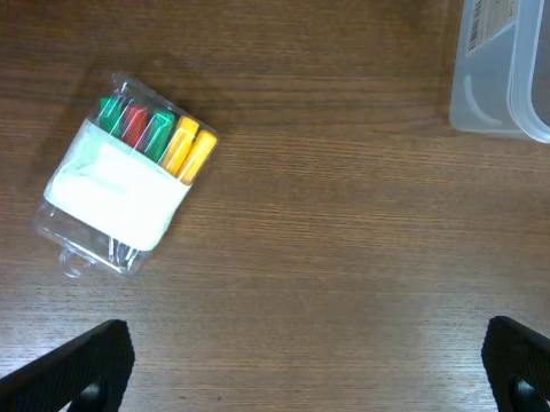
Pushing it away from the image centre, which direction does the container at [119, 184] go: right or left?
Left
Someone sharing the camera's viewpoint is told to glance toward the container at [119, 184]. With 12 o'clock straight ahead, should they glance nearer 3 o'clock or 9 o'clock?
9 o'clock
